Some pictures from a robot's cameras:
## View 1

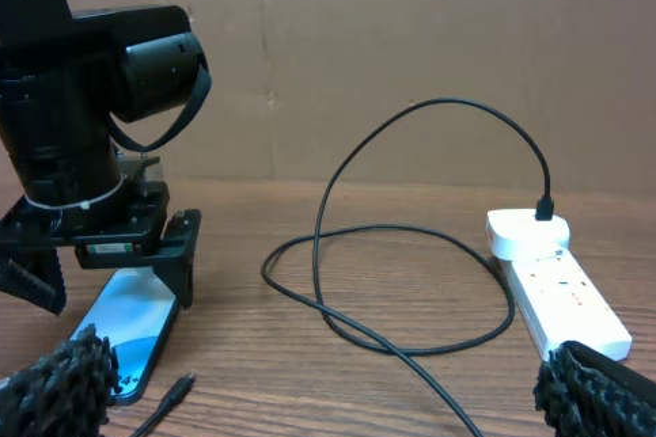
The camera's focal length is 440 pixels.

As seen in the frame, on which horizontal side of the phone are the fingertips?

right

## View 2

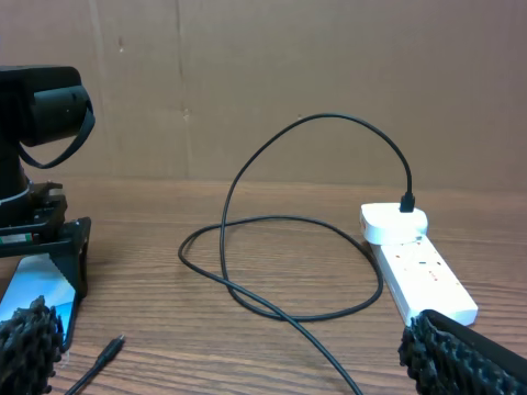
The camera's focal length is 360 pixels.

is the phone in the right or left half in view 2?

left

